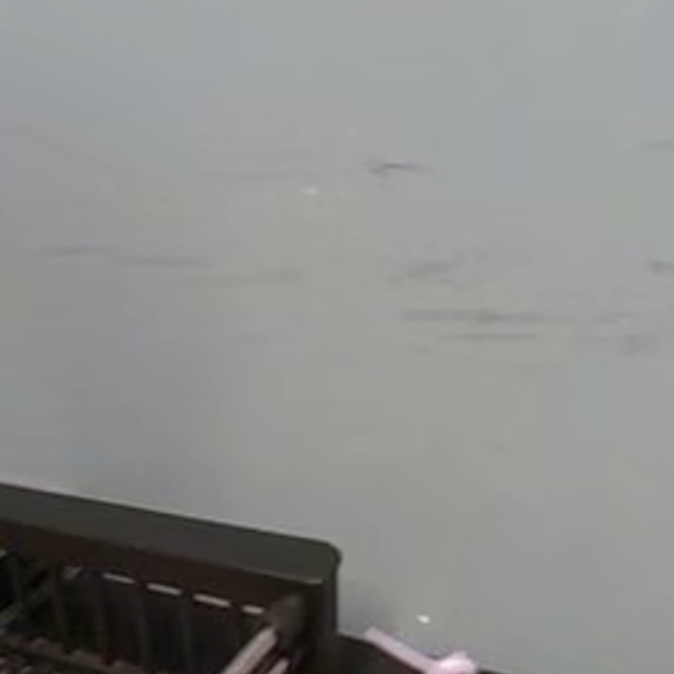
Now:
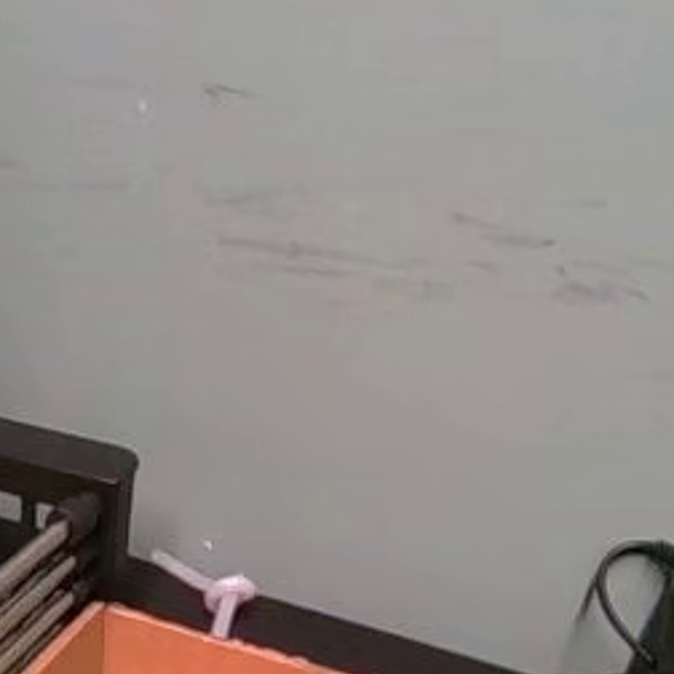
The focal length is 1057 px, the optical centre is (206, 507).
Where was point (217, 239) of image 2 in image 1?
[403, 315]
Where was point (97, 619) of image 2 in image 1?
out of view
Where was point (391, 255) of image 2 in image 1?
[589, 313]
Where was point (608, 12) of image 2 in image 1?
out of view
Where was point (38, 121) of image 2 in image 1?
[213, 220]
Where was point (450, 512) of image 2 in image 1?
out of view
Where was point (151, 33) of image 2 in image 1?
[314, 121]
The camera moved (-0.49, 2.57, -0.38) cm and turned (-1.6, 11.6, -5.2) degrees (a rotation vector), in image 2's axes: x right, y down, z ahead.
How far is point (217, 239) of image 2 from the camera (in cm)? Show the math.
Same point in image 1: (403, 315)
Lens distortion: small
Without the rotation = (403, 315) rotated by (1.6, -11.6, 5.2) degrees = (205, 297)
Disparity in y = 297 − 239 = 58 px
Pixels from centre = 297 − 507 = -210 px
Depth = (focal length × move down − pixels from centre × move ahead) / disparity = (1057 × 2.57 − (-210) × (-0.38)) / 58 = (2716.49 − 79.8) / 58 = 2636.69 / 58 = 45.5 cm
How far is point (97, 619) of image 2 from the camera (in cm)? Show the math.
Same point in image 1: out of view, so can't triangulate
Depth by eye ≈ 39.4 cm
